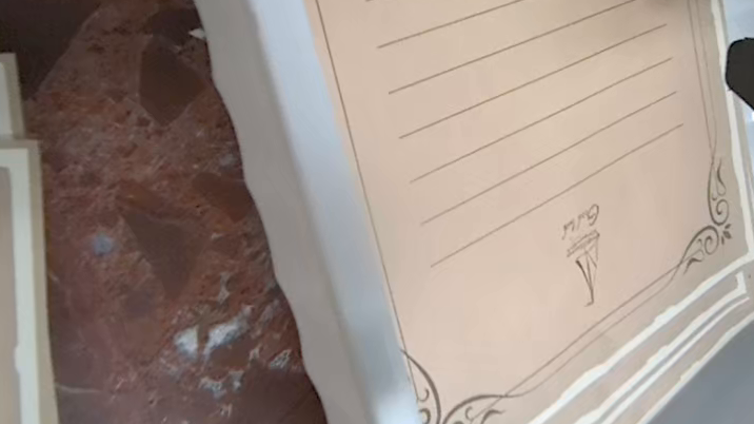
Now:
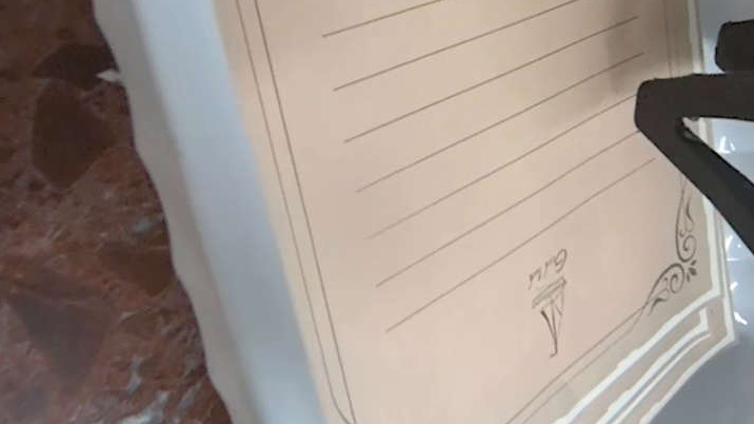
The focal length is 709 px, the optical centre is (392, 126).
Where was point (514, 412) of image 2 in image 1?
[558, 351]
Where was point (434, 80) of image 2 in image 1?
[471, 42]
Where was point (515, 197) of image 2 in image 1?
[550, 151]
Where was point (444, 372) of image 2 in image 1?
[491, 307]
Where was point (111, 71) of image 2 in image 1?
[198, 29]
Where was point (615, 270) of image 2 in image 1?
[651, 226]
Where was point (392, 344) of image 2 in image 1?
[442, 277]
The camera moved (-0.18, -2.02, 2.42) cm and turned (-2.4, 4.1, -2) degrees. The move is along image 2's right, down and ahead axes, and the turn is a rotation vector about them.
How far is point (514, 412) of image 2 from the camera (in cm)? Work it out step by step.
Match in image 1: (558, 351)
Lens distortion: small, but non-square pixels can throw off triangulation
Depth by eye ≈ 21.3 cm
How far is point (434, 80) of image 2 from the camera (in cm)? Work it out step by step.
Match in image 1: (471, 42)
Lens distortion: small
Corrected for the turn = (471, 42) rotated by (2.4, -4.1, 2) degrees = (424, 14)
Shift in y = 14 − 80 = -66 px
Pixels from centre = 14 − 126 = -112 px
Depth = (focal length × move down − pixels from centre × move ahead) / shift = (709 × (-2.02) − (-112) × 2.42) / (-66) = (-1432.18 − (-271.04)) / (-66) = -1161.14 / (-66) = 17.6 cm
